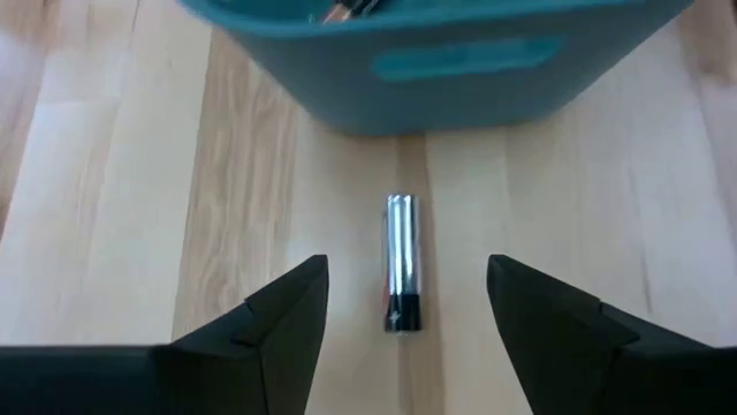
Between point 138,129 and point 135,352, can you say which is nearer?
point 135,352

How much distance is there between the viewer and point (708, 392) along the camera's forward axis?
43 mm

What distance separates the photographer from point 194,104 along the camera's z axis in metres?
0.169

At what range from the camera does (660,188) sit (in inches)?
5.61

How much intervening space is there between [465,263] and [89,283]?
6.08 inches

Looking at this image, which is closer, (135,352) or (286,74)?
(135,352)

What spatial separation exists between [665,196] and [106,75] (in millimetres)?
249

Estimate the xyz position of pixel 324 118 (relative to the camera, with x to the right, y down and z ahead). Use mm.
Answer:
(-18, -35, 139)

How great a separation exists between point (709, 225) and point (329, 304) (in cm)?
14.6

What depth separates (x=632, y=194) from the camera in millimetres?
143

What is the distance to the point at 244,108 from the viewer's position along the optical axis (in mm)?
166

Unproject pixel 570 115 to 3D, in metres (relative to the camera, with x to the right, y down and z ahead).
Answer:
(0.082, -0.039, 0.152)

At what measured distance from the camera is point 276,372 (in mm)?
69

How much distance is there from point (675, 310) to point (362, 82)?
13.6cm

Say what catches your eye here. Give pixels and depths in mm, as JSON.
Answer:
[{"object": "teal bin", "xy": [462, 69], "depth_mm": 100}]

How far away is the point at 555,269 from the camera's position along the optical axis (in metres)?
0.139

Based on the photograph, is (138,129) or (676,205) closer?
(676,205)

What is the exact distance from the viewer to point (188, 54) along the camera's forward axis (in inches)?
6.90
